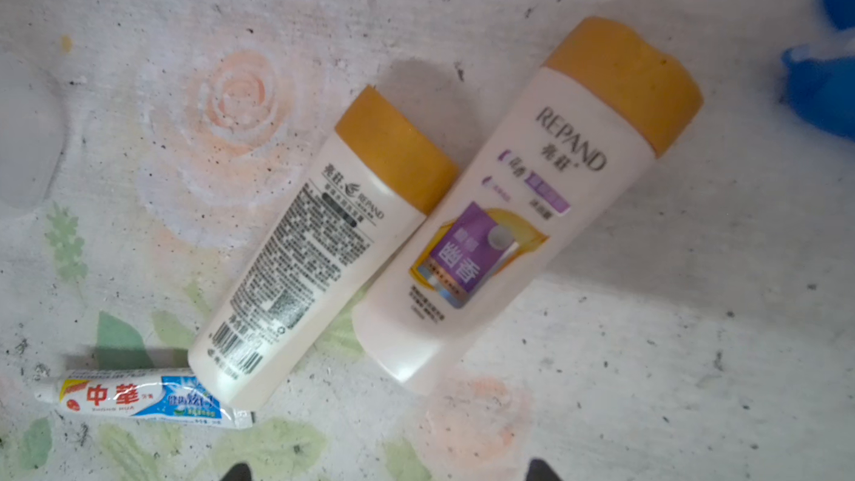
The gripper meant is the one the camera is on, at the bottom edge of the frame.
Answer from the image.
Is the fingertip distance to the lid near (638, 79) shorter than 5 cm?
no
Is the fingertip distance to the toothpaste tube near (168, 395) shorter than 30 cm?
yes
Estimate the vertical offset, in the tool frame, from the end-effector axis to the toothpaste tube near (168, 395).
down by 4.7 cm
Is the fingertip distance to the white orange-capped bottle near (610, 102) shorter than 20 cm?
yes
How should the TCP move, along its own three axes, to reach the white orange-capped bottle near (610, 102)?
right by 6.1 cm, up by 7.1 cm and forward by 5.5 cm
